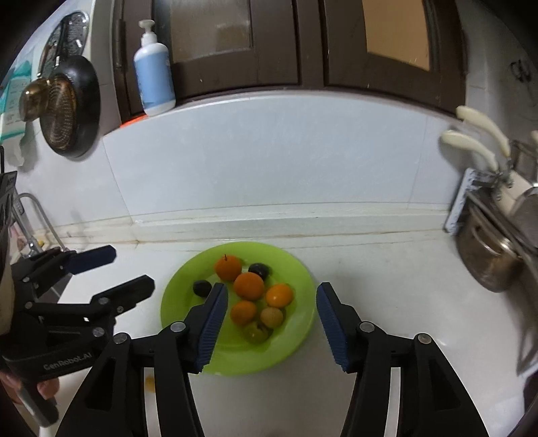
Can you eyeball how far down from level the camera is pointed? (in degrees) 35
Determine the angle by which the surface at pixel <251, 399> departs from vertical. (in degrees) 90
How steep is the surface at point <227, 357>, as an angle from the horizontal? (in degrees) 19
